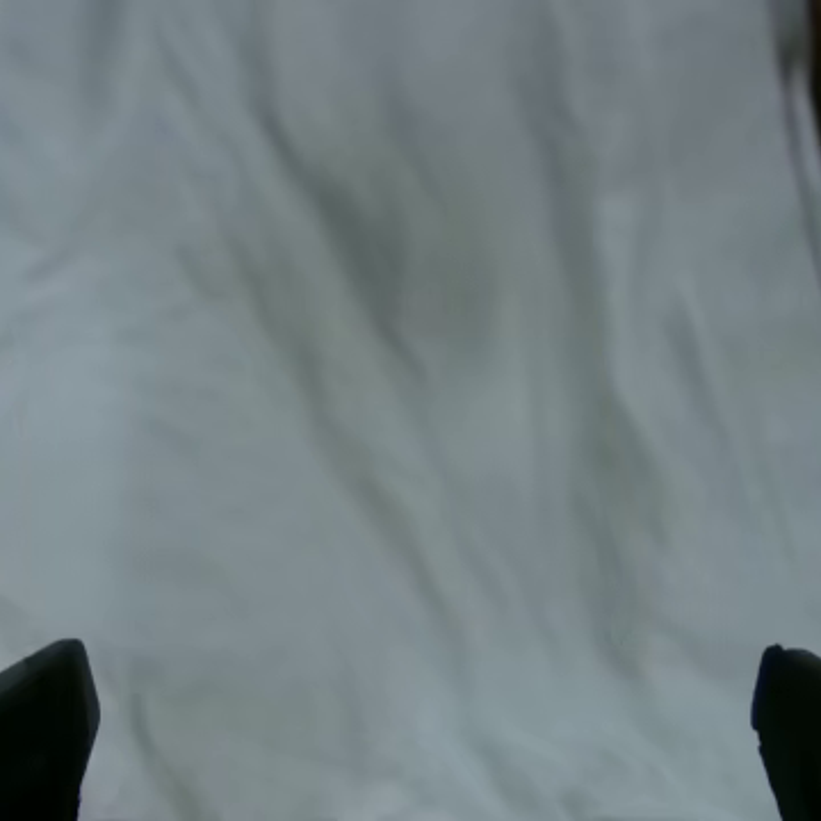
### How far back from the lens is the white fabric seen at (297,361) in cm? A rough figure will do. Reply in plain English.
About 22 cm from the camera.

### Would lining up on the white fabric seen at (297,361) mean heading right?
No

